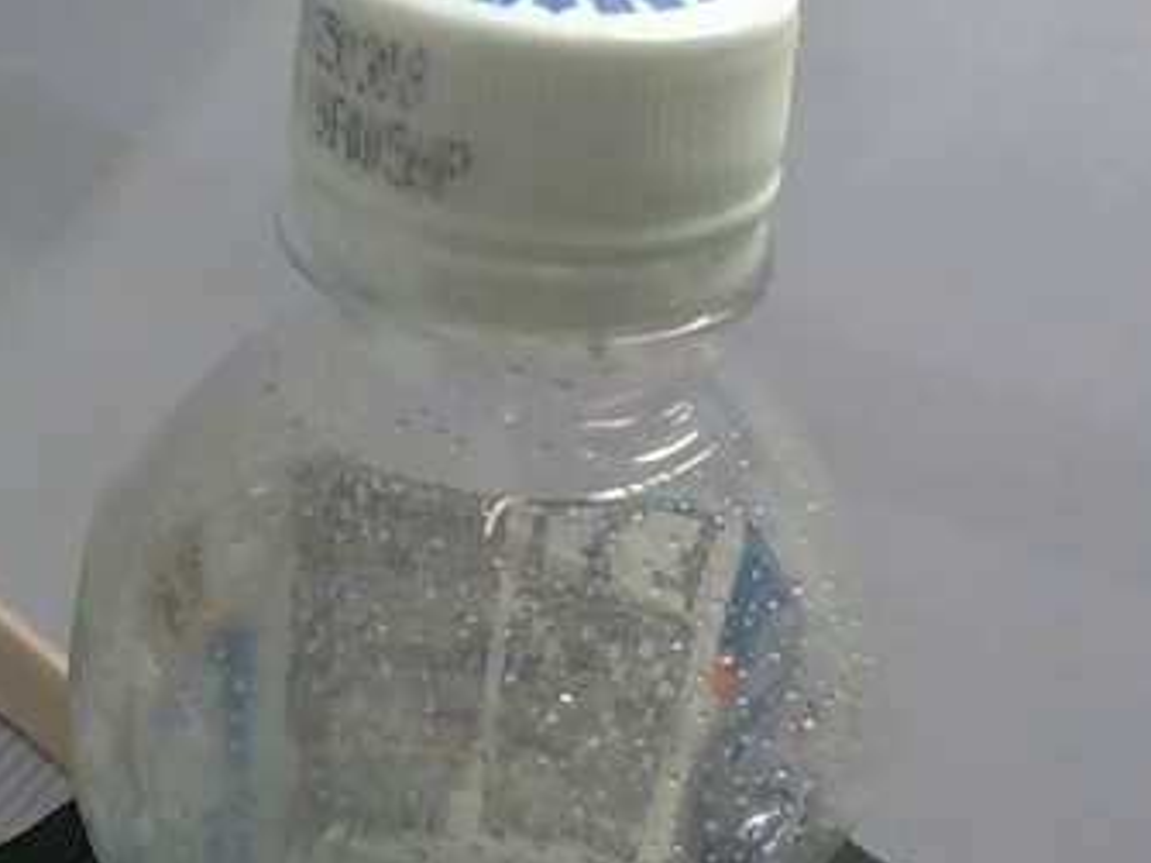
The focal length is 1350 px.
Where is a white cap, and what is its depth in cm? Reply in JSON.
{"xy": [544, 80], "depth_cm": 7.7}
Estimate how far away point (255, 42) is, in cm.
58.9
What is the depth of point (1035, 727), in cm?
56.3
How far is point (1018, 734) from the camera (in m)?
0.565
